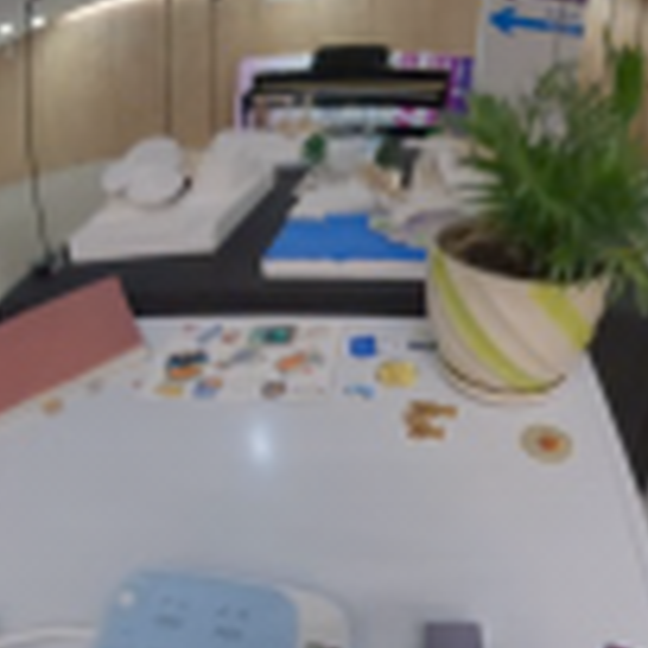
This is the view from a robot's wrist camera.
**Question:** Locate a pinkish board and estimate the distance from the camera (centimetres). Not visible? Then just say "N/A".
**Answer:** (x=22, y=365), 68 cm

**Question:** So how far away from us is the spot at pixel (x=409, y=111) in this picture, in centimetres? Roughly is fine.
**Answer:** 359

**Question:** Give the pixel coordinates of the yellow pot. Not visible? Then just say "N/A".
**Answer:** (x=543, y=238)

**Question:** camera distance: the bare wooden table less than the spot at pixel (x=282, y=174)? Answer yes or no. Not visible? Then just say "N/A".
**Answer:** N/A

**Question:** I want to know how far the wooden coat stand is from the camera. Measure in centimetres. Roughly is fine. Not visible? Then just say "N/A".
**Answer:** N/A

